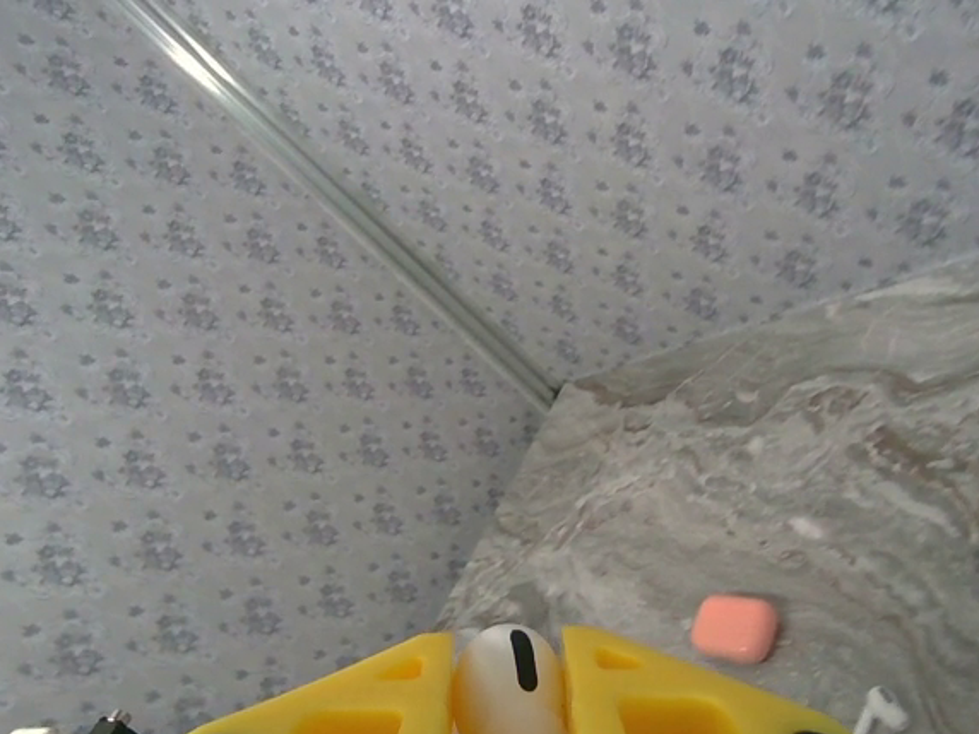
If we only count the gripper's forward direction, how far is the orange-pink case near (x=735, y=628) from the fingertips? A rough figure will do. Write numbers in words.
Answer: Twenty-seven centimetres
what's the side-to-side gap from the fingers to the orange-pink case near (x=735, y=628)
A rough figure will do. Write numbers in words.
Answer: Sixteen centimetres right
